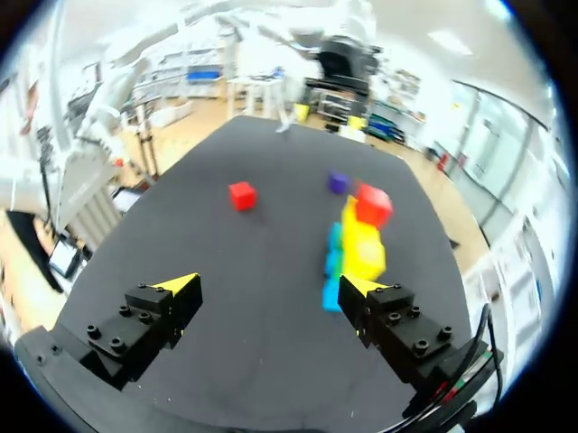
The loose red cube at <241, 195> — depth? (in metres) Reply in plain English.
The distance from the camera to the loose red cube at <241, 195> is 0.284 m.
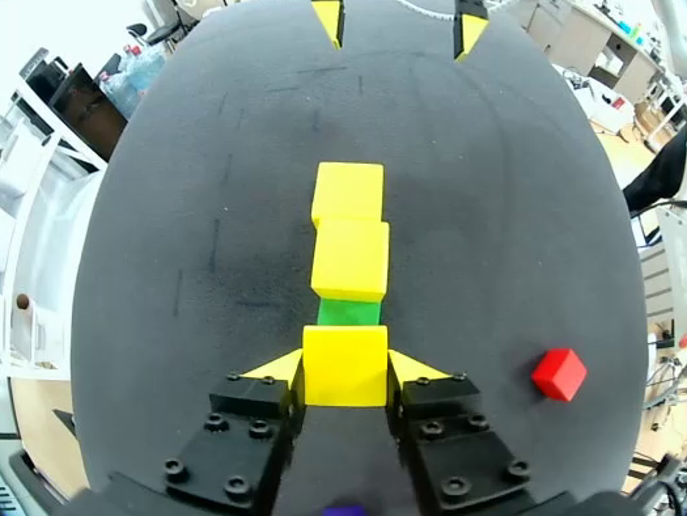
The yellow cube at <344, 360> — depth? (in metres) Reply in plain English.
The distance from the camera to the yellow cube at <344, 360> is 0.097 m.
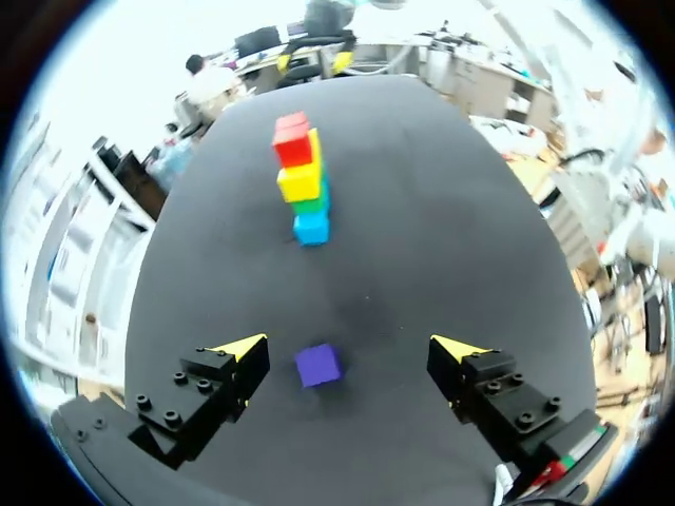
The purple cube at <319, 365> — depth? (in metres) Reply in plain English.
The distance from the camera to the purple cube at <319, 365> is 0.159 m.
